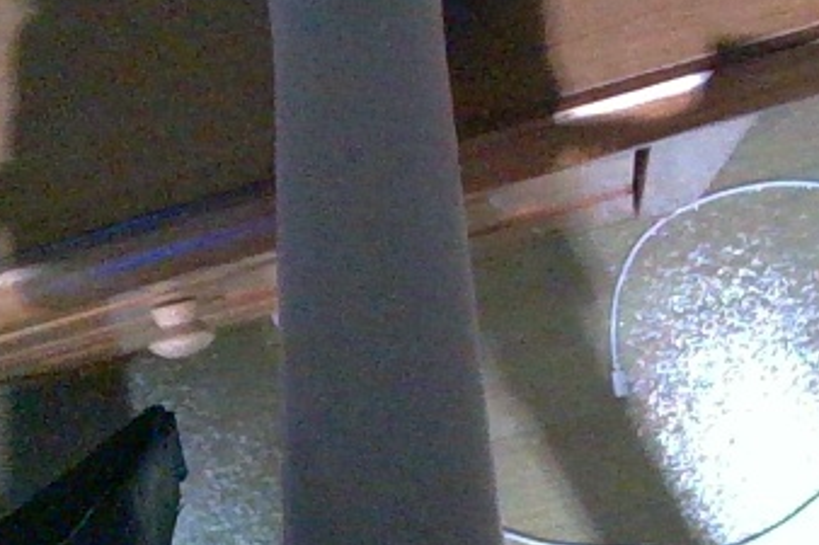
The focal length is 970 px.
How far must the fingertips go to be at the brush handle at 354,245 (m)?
0.031 m.
